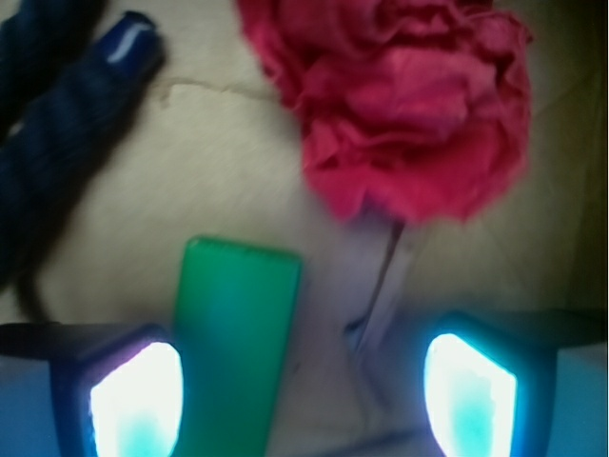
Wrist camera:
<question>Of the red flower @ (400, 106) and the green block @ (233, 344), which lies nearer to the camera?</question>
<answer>The red flower.</answer>
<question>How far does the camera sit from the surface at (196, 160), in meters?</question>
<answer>Around 0.088 meters.</answer>
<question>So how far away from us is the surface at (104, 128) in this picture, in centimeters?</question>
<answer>Around 8.0 centimeters.</answer>
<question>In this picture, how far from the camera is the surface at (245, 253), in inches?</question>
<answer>Around 3.2 inches.</answer>
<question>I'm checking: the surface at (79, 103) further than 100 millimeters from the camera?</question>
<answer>Nope.</answer>
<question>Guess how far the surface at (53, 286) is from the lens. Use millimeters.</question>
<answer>Around 89 millimeters.</answer>
